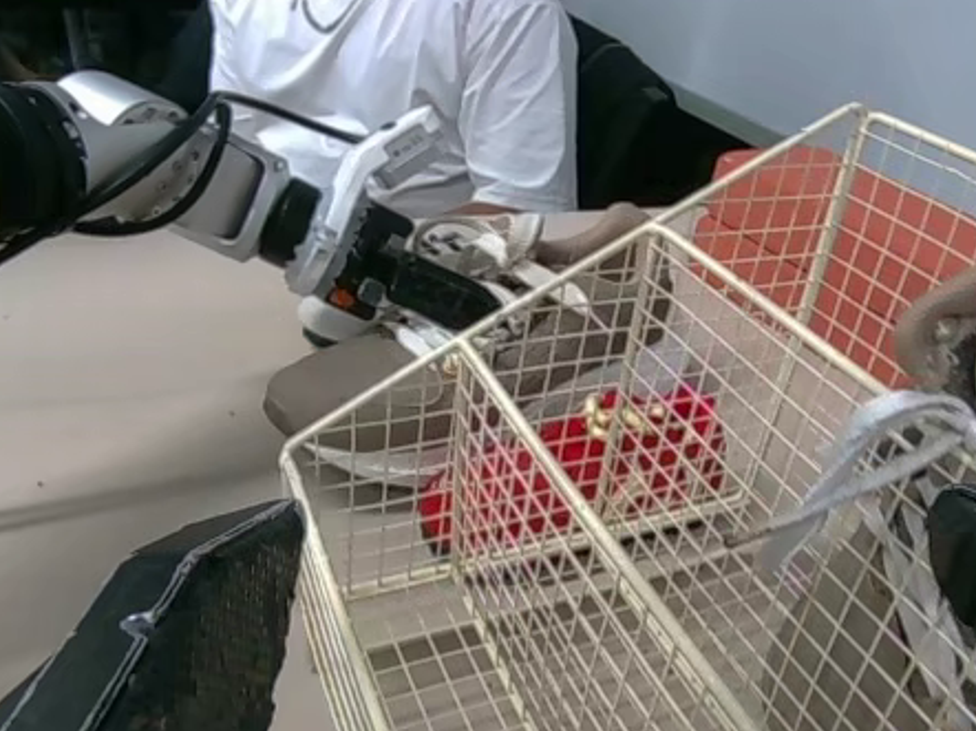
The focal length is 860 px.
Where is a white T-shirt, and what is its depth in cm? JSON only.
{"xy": [398, 32], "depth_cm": 84.6}
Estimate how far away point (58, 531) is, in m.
0.391
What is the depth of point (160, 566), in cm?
7.3
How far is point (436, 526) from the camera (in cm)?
36.3
